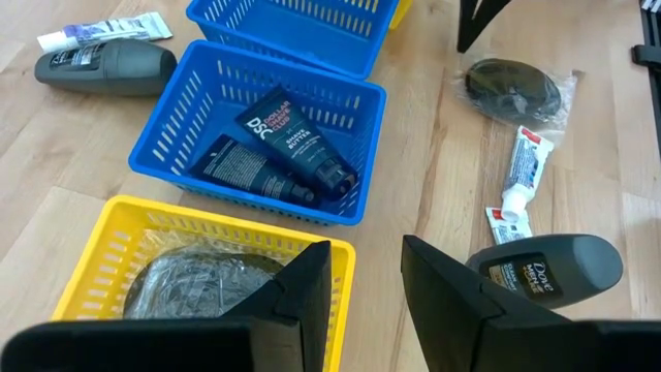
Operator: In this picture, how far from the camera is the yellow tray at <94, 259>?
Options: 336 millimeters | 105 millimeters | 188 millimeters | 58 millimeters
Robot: 188 millimeters
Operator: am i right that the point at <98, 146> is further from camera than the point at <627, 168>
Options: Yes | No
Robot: No
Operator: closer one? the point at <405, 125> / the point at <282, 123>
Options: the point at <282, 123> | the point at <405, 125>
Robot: the point at <282, 123>
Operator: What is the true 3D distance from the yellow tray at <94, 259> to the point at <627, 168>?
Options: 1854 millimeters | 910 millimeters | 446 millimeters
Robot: 446 millimeters
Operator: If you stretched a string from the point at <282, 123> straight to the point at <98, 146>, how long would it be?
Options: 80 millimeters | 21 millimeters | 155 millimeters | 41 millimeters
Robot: 155 millimeters
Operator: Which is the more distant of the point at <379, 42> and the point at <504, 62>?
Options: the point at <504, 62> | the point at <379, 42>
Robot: the point at <504, 62>
